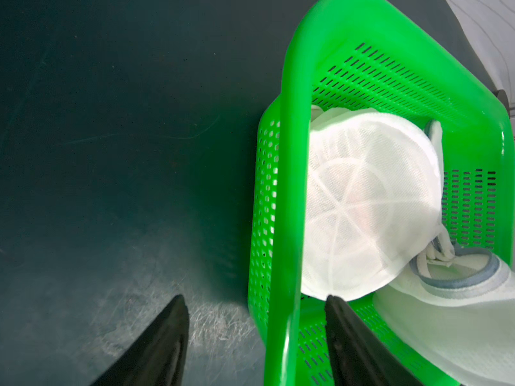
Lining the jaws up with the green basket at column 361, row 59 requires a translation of 7.1 cm right and 9.3 cm up.
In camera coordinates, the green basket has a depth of 14.8 cm.
